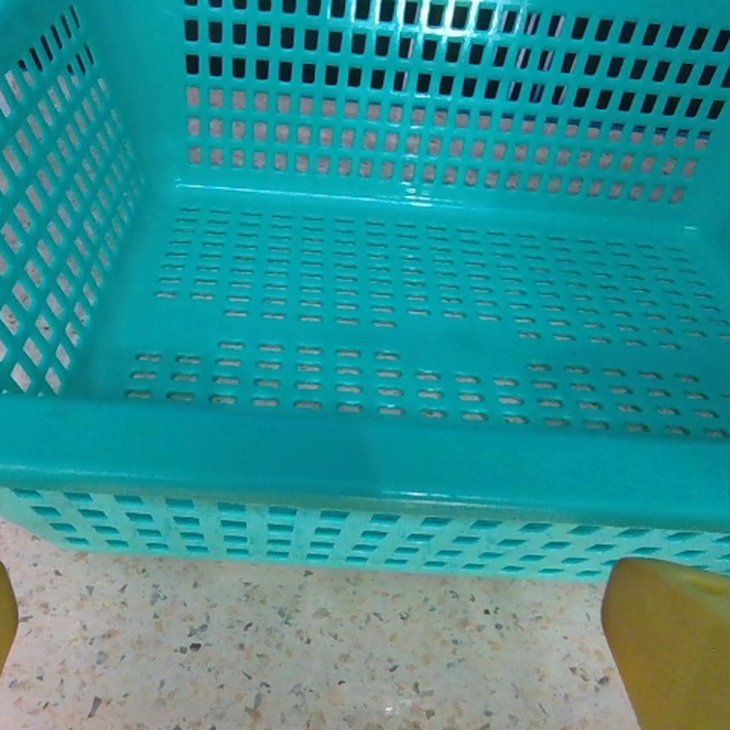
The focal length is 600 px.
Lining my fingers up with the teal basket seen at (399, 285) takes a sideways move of 0.04m to the right.
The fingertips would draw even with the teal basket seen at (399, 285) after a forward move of 0.18m.
